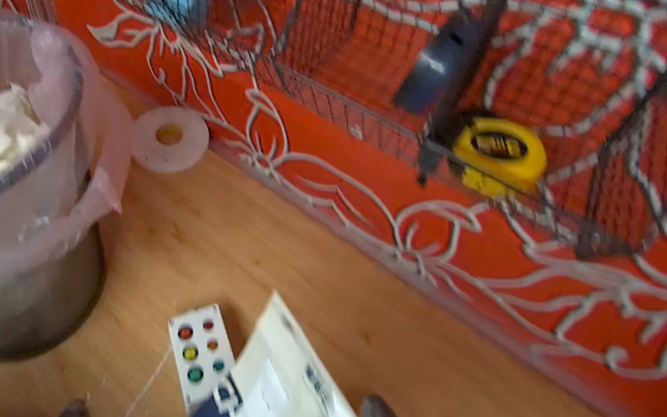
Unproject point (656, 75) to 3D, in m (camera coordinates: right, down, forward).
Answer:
(0.221, -0.091, 0.380)

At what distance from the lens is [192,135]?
2.176 feet

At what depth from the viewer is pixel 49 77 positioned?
35.1 cm

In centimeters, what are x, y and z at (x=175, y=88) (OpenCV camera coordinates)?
(-25.1, -17.9, 67.9)

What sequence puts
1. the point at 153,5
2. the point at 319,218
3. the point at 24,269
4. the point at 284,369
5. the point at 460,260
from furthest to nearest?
1. the point at 319,218
2. the point at 460,260
3. the point at 153,5
4. the point at 24,269
5. the point at 284,369

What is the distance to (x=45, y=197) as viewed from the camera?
29.9 centimetres

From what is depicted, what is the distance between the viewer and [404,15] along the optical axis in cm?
43.7

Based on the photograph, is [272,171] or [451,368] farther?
[272,171]

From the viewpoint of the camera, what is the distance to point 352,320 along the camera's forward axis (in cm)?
56.6

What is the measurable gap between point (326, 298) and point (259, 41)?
303 millimetres

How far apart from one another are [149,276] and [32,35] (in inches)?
11.44

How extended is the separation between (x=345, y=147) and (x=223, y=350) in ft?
0.873

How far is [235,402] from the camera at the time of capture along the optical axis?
0.322 meters

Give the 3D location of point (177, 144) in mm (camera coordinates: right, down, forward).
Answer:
(-235, -90, 651)

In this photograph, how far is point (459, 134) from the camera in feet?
1.128

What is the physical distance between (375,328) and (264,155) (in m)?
0.264

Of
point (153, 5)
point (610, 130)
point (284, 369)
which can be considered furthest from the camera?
point (610, 130)

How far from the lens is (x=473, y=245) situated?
1.871ft

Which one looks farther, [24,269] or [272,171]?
[272,171]

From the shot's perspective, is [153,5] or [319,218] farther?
[319,218]

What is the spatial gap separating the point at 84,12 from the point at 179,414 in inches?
24.37

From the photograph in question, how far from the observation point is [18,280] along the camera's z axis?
1.112 feet

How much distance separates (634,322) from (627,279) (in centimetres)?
5.1
